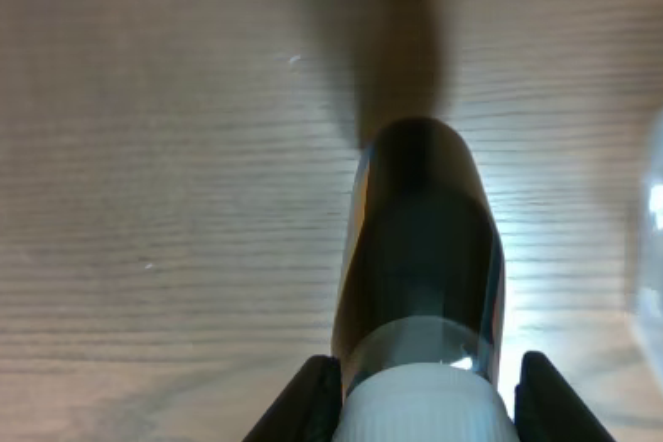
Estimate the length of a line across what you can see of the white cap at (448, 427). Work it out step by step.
Actual size ≈ 2.5 cm
Endpoints: (338, 427), (513, 427)
Apparent size = 513 - 338 = 175 px
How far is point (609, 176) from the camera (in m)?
0.201
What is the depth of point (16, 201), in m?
0.193
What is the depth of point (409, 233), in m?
0.112
